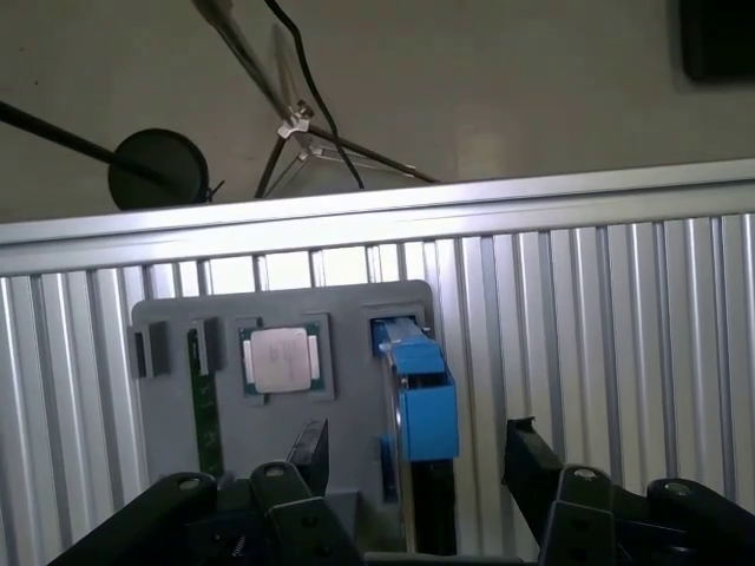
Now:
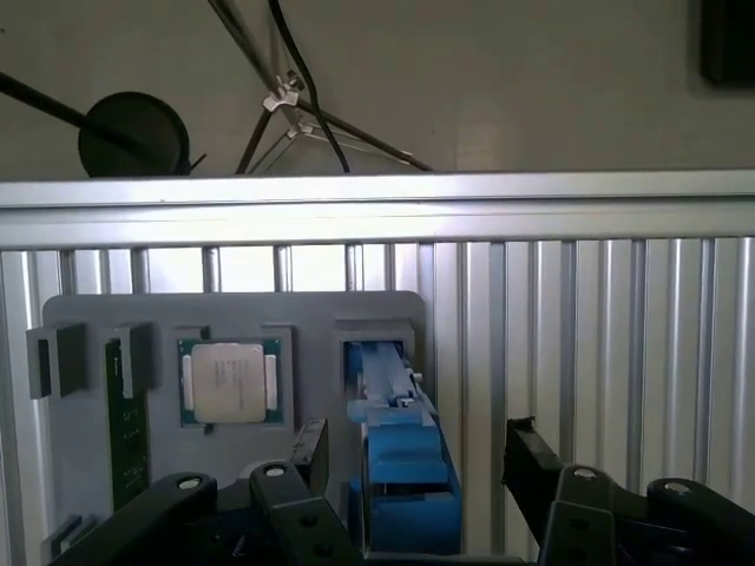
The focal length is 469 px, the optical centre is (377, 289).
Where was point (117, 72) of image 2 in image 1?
[139, 111]
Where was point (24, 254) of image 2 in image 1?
[114, 270]
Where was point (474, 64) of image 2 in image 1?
[469, 79]
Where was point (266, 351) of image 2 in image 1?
[308, 333]
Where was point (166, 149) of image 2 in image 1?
[188, 178]
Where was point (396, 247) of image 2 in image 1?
[406, 245]
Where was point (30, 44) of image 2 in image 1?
[61, 92]
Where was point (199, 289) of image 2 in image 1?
[251, 289]
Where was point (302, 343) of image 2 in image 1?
[336, 326]
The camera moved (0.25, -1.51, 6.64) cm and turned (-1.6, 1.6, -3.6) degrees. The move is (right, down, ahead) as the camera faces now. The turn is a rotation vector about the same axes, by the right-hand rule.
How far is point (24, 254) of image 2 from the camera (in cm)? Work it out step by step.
Match in image 1: (114, 270)
Lens distortion: small
Without the rotation = (114, 270) rotated by (1.6, -1.6, 3.6) degrees = (98, 239)
Parallax in x = 98 - 24 = 74 px
Pixels from centre = 98 - 377 = -279 px
Depth = (focal length × move right - pixels from centre × move ahead) / parallax = (469 × 0.25 - (-279) × 6.64) / 74 = (117.25 - (-1852.56)) / 74 = 1969.81 / 74 = 26.6 cm
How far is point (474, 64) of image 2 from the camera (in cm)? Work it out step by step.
Match in image 1: (469, 79)
Lens distortion: small
Without the rotation = (469, 79) rotated by (1.6, -1.6, 3.6) degrees = (470, 70)
Parallax in y = 70 - 64 = 6 px, too small to triangulate
Estimated depth ≈ 109.9 cm
